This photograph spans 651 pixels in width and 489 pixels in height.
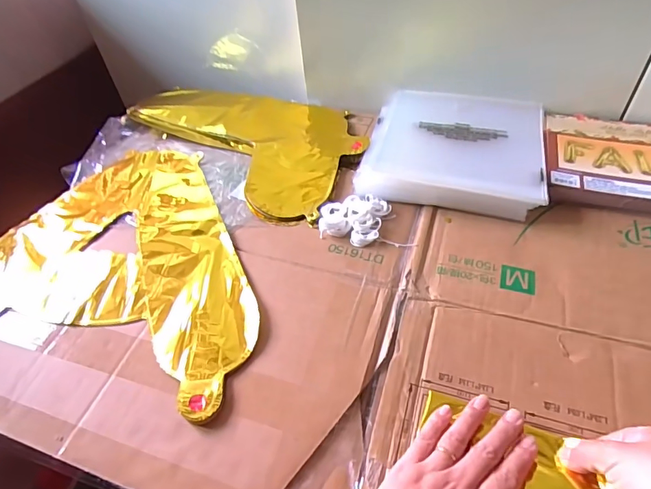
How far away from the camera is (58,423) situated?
38.8 cm

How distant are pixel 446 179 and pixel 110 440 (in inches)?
17.40

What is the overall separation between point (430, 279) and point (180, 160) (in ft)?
1.324

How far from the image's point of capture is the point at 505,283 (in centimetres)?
45.6

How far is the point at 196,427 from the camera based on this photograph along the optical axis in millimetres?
379

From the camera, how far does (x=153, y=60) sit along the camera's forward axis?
1012 mm

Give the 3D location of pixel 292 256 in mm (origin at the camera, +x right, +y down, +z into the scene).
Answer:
(-38, 14, 503)

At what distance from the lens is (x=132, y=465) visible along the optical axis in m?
0.367

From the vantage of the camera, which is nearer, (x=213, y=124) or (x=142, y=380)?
(x=142, y=380)

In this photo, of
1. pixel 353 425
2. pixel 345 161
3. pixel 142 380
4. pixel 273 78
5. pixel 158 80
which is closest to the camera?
pixel 353 425

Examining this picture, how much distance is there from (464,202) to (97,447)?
450mm

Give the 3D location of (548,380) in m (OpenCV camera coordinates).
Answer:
(0.195, 0.119, 0.384)

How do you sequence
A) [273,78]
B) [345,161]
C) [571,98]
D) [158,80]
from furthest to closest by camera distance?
[158,80] > [273,78] > [571,98] > [345,161]

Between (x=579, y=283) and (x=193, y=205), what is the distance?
0.460 metres

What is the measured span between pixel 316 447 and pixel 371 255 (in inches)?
8.36

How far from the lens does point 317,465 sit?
0.356m

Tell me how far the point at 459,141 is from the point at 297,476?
0.454 meters

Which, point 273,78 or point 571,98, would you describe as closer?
point 571,98

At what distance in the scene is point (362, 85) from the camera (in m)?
0.736

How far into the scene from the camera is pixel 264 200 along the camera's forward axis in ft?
1.846

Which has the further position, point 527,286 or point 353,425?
point 527,286

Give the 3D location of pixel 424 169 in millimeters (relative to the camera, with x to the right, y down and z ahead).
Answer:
(124, -94, 550)

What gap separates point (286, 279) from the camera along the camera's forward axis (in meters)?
0.478
